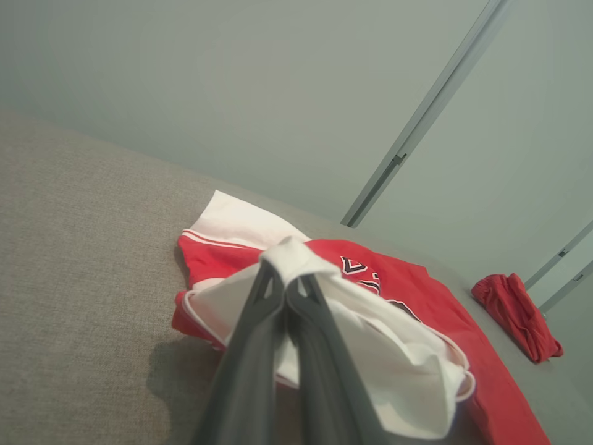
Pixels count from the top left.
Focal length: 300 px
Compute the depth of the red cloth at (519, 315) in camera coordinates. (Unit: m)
0.479m, roughly.
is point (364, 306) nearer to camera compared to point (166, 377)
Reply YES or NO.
YES
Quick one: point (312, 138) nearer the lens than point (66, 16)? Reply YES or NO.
NO
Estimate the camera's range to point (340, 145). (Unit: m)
0.776m or so.
